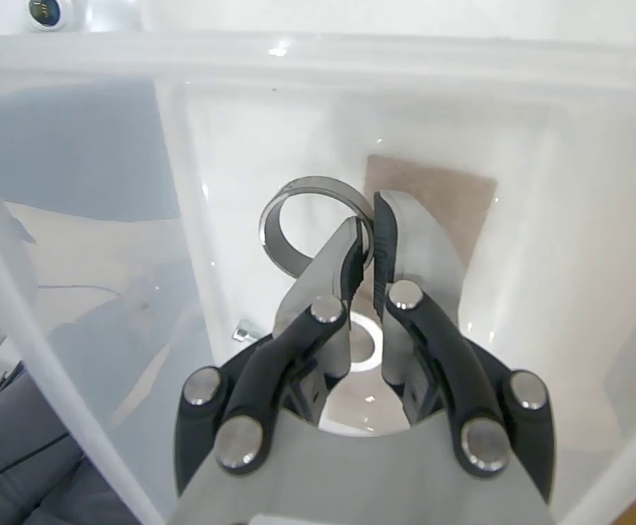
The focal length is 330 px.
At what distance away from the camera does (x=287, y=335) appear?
0.279 ft

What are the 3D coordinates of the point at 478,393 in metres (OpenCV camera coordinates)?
(0.033, 0.026, 0.066)

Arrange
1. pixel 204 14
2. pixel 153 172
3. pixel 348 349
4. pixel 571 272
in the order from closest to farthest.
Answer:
pixel 348 349 → pixel 204 14 → pixel 571 272 → pixel 153 172

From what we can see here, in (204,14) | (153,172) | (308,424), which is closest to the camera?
(308,424)

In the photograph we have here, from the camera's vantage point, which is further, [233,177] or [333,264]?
[233,177]

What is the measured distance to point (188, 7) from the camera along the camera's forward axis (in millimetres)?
128

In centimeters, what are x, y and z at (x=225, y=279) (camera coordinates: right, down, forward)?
(-5.5, 1.0, 21.8)

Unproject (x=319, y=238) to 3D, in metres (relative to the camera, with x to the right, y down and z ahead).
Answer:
(0.003, -0.013, 0.175)

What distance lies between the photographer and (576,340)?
171 mm

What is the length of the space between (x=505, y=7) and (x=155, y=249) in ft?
0.720

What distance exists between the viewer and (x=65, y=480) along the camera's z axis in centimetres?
58.2

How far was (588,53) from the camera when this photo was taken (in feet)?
0.322

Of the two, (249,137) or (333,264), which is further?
(249,137)

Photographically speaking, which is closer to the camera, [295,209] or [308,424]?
[308,424]

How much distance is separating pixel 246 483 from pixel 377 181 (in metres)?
0.126

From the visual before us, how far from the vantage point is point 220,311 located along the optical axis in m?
0.237

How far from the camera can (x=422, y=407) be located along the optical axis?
3.20 inches

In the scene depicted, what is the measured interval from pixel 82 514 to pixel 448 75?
29.24 inches

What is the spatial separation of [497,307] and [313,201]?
11.4cm

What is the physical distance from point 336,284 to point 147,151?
14.0 cm

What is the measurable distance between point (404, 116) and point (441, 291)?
8.0 centimetres

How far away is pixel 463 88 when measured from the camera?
118 millimetres

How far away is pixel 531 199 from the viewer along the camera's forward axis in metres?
0.136
